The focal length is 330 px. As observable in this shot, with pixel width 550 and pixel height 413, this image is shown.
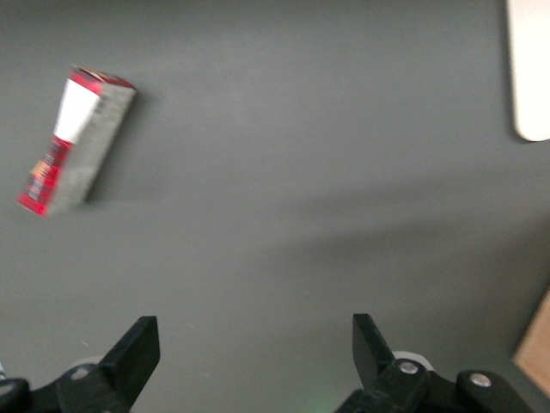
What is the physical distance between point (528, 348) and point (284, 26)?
0.69 m

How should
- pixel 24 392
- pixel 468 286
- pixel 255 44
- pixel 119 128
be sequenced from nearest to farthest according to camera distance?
pixel 24 392 → pixel 255 44 → pixel 119 128 → pixel 468 286

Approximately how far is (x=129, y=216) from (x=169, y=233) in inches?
2.93

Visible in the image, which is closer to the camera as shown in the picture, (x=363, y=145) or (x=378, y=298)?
(x=363, y=145)

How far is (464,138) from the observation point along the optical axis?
0.53 m

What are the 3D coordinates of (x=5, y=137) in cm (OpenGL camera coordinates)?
(-44.4, 12.0, -54.2)

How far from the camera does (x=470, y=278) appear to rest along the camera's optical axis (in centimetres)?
59.0

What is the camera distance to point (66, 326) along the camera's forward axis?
62.5 centimetres

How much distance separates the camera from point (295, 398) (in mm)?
657

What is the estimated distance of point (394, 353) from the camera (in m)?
0.63

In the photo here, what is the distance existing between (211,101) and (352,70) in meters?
0.22

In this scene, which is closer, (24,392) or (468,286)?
(24,392)

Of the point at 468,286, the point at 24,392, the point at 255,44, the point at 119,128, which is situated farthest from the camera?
the point at 468,286

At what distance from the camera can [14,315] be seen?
2.039ft

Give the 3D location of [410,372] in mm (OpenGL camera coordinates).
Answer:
(40, -49, -100)

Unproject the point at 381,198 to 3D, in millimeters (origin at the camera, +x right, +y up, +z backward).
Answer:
(174, 21, -557)

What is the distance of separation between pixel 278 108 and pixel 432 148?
256 millimetres

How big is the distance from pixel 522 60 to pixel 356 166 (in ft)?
0.95

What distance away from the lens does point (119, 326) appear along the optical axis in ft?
2.04

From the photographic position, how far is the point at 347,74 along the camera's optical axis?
51.2 centimetres

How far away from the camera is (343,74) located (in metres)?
0.51

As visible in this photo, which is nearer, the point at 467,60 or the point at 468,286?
the point at 467,60

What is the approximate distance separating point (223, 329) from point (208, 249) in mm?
161
